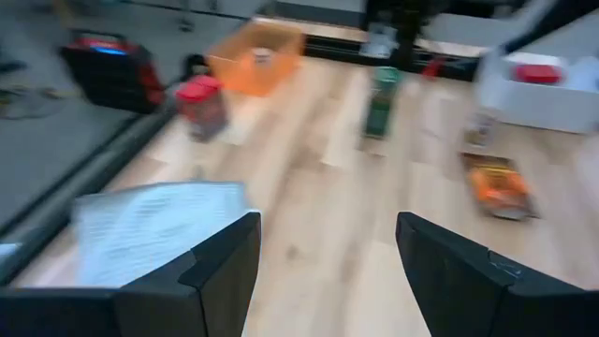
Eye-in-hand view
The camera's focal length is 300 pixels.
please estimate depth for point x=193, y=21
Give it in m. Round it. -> about 3.17m
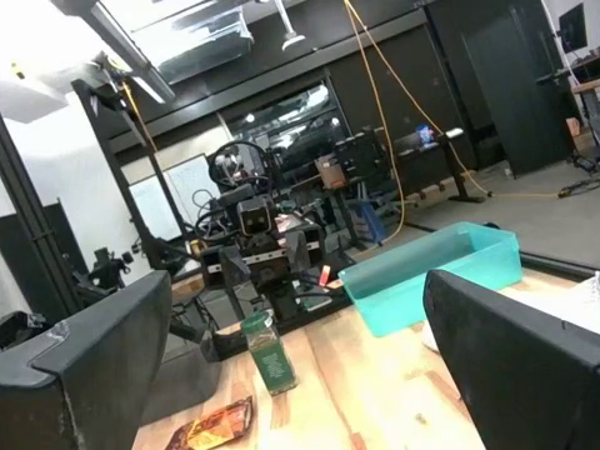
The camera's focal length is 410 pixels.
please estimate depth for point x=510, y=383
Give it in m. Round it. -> about 0.08m
